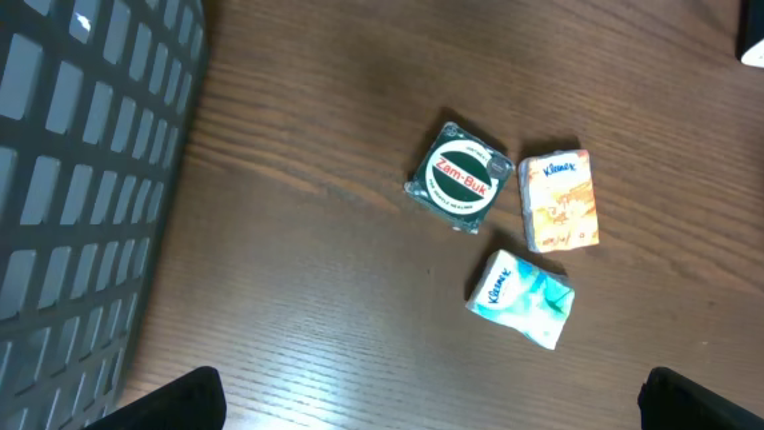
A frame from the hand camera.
- In the gripper's frame of reference, is the grey lattice basket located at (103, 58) up or down from the jaws' axis, and how much in centimetres?
- Up 6.2 cm
- Looking at the image, how far left or right of the fingertips is the small teal Kleenex pack in centimetres?
- Right 7.0 cm
- Along the gripper's pointing direction, how far is the fingertip plane from the grey lattice basket in centimetres?
- Approximately 12.2 cm
- For the grey lattice basket, what's the left/right correction for the gripper in centimetres?
- Left 13.5 cm
- How far does the hand need to go straight ahead to be even with the small teal Kleenex pack in centimetres?
- Approximately 20.0 cm
